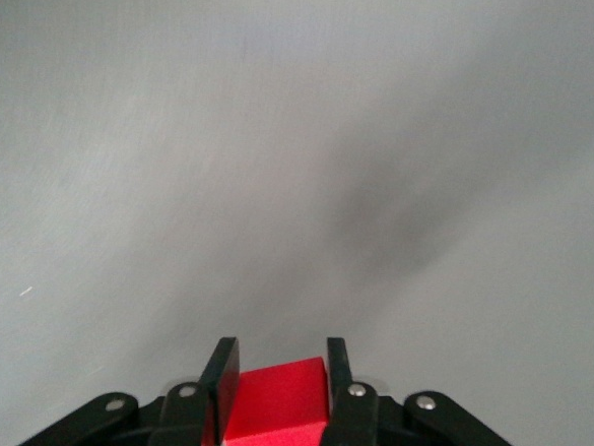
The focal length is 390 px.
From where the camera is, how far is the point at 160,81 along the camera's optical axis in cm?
20.5

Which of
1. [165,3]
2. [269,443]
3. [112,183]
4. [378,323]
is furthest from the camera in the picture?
[378,323]

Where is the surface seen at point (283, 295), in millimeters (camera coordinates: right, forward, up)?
(-9, 253, -47)

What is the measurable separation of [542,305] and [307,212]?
0.180 metres

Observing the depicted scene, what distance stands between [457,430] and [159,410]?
0.083 metres

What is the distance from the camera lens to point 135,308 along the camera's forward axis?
250mm

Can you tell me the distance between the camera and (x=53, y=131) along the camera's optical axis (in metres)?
0.210

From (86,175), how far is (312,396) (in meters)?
0.172

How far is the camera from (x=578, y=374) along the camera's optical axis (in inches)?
11.58

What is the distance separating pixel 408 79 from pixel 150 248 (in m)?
0.177

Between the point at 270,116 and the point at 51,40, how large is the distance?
11.4cm

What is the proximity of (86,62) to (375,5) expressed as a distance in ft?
0.490

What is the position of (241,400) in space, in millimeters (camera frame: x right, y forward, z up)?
(-20, 139, -63)

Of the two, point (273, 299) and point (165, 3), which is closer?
point (165, 3)

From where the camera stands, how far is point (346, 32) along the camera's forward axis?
202 mm

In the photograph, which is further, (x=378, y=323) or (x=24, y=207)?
(x=378, y=323)

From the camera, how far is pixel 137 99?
0.207m

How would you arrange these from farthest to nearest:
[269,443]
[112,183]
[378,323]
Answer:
[378,323] > [112,183] > [269,443]

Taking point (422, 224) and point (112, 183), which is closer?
point (112, 183)

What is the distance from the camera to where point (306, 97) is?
0.212 meters

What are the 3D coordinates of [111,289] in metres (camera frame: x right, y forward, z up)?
(-0.116, 0.244, -0.041)

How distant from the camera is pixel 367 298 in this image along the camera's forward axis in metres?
0.258

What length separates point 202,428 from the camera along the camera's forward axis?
95 mm
